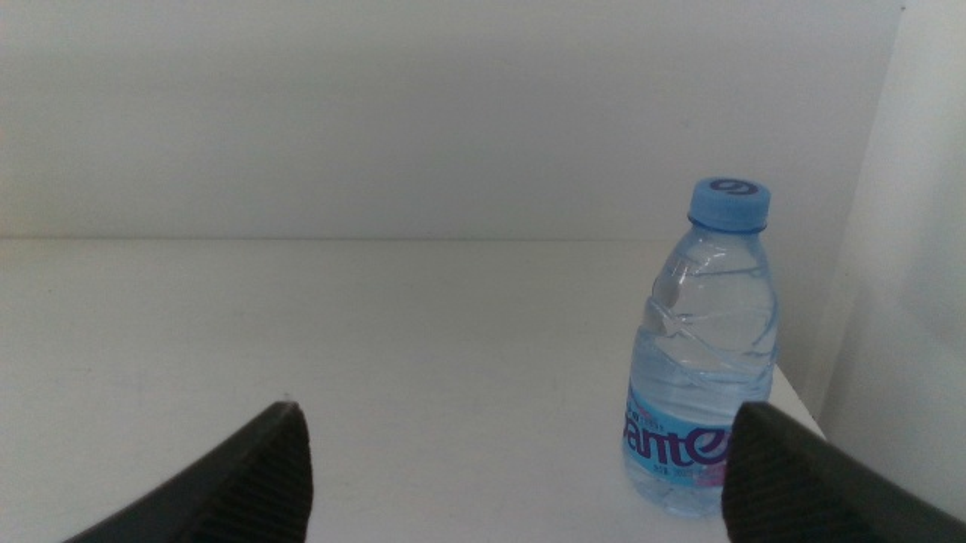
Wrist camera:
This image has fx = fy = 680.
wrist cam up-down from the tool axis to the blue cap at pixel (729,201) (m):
up: 0.002
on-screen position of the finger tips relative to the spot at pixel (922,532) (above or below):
above
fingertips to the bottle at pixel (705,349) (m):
0.199
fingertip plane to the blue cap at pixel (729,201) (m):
0.166
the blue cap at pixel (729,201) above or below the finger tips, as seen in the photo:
above
